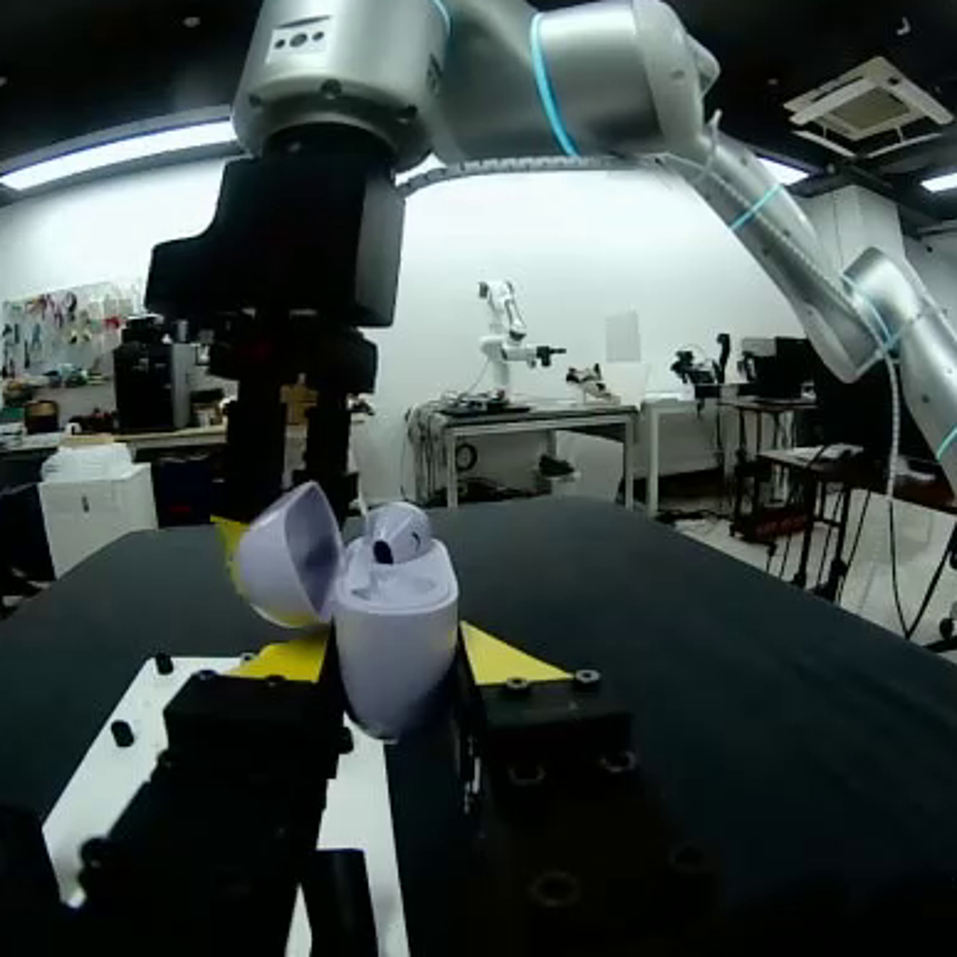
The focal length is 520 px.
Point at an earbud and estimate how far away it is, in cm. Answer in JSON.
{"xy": [399, 532], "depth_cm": 11.1}
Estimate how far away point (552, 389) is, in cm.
287.4
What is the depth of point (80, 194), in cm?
286.2
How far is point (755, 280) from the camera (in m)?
3.249
